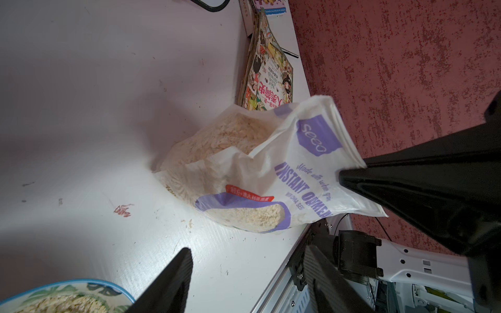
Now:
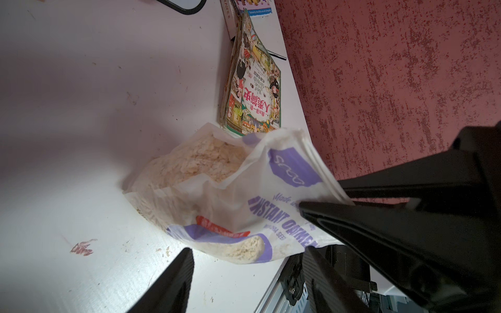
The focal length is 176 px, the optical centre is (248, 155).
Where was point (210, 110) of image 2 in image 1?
[228, 101]
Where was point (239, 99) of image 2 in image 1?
[255, 92]
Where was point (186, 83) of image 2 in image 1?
[208, 74]
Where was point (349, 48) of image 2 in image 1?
[360, 47]
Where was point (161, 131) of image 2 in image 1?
[186, 116]
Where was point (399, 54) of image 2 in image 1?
[411, 53]
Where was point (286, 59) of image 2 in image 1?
[298, 57]
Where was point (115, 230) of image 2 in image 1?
[148, 199]
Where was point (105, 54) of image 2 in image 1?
[142, 45]
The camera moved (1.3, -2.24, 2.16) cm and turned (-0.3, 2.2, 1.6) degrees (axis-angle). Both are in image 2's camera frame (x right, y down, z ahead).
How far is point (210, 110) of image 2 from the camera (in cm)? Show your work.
Same point in image 1: (228, 101)
Lens distortion: small
Without the rotation = (228, 101) rotated by (0.3, -2.2, -1.6) degrees = (220, 100)
Parallax in x = 220 - 210 = 10 px
Pixels from centre = 220 - 248 = -28 px
Depth = (focal length * move right - pixels from centre * move ahead) / parallax = (176 * 1.3 - (-28) * 2.16) / 10 = (228.8 - (-60.48)) / 10 = 289.28 / 10 = 28.9 cm
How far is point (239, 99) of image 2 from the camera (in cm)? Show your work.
Same point in image 1: (255, 92)
Lens distortion: small
Without the rotation = (255, 92) rotated by (0.3, -2.2, -1.6) degrees = (246, 91)
Parallax in y = 91 - 99 = -8 px, too small to triangulate
Depth ≈ 33.3 cm
